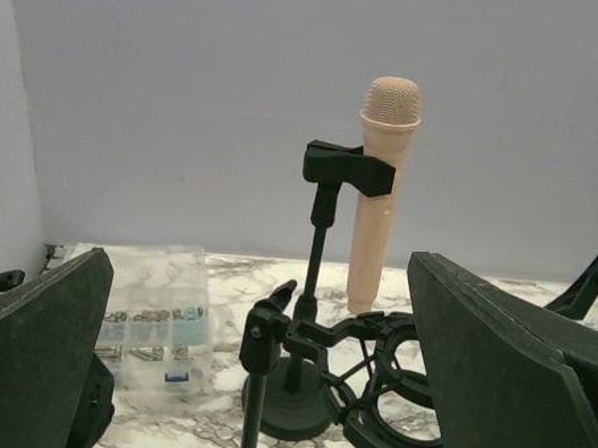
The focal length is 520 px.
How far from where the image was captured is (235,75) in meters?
0.696

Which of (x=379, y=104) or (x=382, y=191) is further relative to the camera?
(x=382, y=191)

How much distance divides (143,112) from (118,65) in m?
0.072

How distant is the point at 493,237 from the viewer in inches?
33.54

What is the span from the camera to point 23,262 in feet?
2.390

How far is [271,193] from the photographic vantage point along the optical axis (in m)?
0.792

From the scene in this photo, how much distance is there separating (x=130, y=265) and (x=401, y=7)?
0.532 meters

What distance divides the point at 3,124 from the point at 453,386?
68.3cm

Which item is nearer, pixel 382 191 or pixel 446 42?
pixel 382 191

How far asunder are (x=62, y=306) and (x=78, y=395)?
0.026 metres

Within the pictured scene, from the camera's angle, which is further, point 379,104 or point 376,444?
point 379,104

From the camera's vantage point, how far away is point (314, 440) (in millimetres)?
566

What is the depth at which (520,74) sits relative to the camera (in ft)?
2.336

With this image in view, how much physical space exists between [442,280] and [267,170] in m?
0.664

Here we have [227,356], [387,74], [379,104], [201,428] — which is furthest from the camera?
[387,74]

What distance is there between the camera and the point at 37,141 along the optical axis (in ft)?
2.393

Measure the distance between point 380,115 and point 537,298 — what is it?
583 mm

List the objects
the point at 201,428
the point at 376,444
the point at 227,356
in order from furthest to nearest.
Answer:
the point at 227,356 → the point at 201,428 → the point at 376,444

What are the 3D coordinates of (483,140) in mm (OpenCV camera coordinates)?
(272, -124, 762)

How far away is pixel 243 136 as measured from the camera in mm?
742

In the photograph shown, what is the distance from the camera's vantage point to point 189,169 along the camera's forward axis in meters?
0.766

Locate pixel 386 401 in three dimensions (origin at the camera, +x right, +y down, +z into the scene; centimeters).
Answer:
(10.4, 21.1, 62.7)

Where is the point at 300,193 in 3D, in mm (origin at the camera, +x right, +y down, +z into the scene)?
(2, -48, 794)
